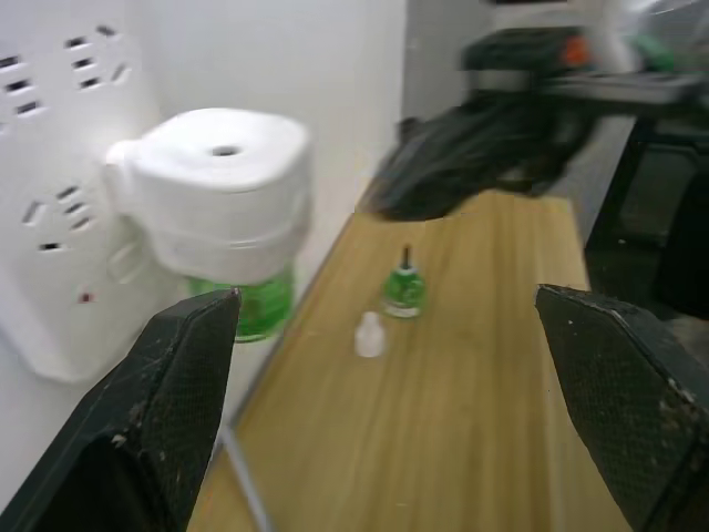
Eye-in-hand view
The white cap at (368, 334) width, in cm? 2.9 centimetres.
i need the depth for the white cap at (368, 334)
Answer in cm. 42.6 centimetres.
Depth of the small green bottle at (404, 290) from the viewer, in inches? 18.0 inches.
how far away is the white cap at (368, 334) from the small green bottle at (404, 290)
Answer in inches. 2.5 inches.
